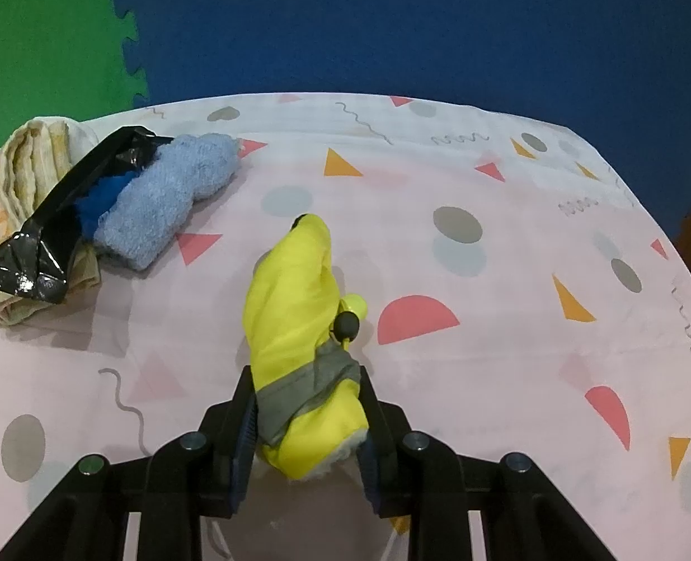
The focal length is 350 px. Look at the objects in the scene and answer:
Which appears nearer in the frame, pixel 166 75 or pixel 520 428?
pixel 520 428

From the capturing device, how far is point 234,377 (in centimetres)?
12.4

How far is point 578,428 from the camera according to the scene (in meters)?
0.12

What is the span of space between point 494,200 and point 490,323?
0.11 metres

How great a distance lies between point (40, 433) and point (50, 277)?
0.227 feet

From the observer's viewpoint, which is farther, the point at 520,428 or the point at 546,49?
the point at 546,49

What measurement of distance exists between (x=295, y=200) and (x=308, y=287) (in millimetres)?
112

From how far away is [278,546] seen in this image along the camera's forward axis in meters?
0.09

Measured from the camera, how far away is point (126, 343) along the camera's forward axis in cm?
12.7

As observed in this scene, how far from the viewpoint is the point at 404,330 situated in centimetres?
14.4

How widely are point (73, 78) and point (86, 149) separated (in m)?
0.24

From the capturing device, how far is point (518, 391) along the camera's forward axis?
0.419ft

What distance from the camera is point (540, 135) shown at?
318 mm

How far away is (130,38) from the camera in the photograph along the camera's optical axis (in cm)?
24.9

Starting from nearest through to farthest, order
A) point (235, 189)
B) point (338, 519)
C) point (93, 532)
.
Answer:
1. point (93, 532)
2. point (338, 519)
3. point (235, 189)

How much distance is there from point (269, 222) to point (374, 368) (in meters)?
0.10

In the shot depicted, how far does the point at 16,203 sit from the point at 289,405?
168 millimetres

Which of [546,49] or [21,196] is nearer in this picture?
[21,196]

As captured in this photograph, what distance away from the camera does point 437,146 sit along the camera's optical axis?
0.849ft

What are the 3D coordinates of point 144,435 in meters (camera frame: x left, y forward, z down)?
(0.073, 0.102, 0.059)

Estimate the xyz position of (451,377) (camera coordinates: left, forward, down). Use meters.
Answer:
(-0.043, 0.131, 0.039)

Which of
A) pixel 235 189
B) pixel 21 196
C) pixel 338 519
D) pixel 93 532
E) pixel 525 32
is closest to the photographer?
pixel 93 532

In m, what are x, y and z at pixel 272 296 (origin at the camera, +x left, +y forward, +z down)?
(0.021, 0.097, 0.004)
